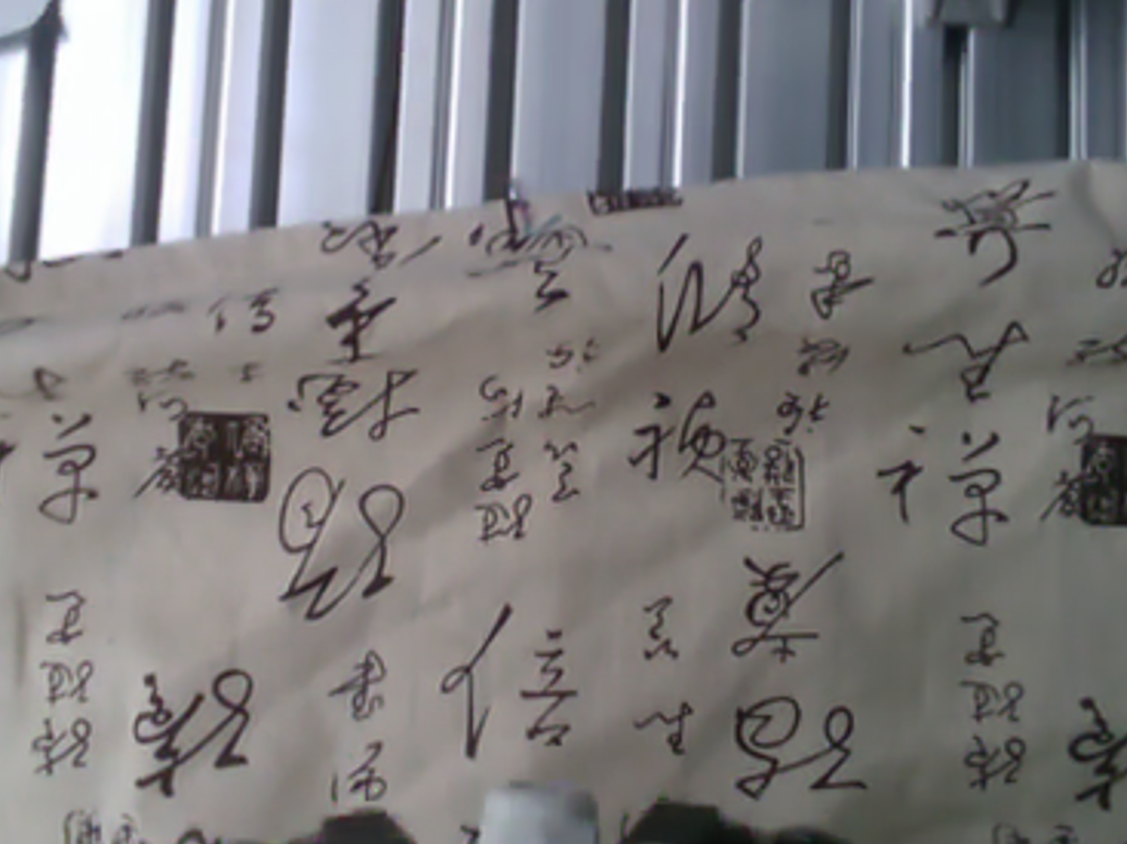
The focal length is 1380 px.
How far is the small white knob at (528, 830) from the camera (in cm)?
28.6
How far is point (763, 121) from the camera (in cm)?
48.3
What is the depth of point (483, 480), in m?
0.459
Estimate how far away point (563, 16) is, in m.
0.485
